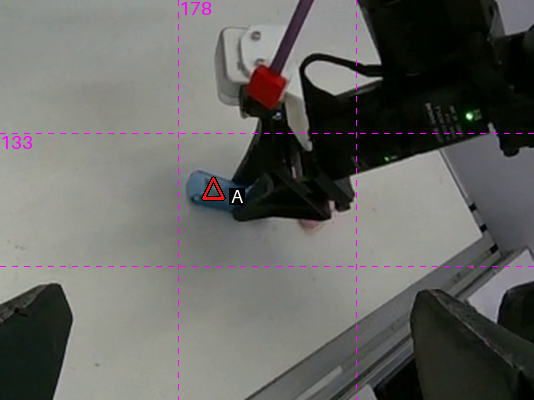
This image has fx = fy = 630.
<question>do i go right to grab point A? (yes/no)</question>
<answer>no</answer>
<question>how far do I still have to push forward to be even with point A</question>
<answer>25.1 cm more.</answer>
